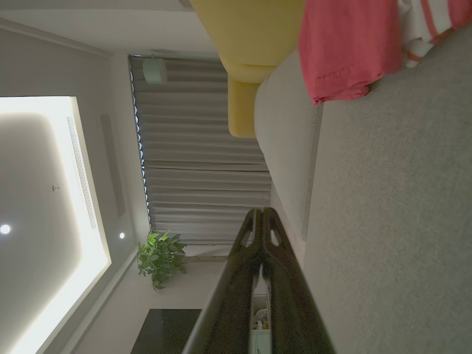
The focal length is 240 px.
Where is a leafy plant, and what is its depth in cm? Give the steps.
Pixel: (160, 253)
Endpoints: (139, 274), (181, 243)
Apparent size = √((181 − 139)² + (274 − 243)²) = 52 px
Physical size ≈ 70.6 cm
Depth = focal length × physical size ÷ apparent size = 240 × 70.6 ÷ 52 = 325.8 cm
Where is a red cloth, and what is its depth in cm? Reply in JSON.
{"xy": [350, 37], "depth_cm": 18.6}
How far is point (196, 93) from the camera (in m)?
3.35
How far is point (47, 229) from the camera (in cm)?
241.5
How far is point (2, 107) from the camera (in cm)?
186.4
